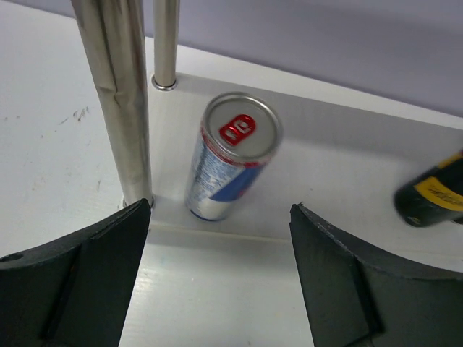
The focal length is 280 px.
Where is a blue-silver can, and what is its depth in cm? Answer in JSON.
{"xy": [240, 130], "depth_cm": 17.5}
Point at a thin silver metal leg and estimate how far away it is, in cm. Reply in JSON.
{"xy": [161, 12], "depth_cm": 25.6}
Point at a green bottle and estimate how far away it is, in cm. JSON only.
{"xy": [430, 200], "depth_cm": 29.2}
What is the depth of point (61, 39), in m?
0.419
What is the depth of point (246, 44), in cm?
45.4
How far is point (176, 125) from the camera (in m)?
0.323
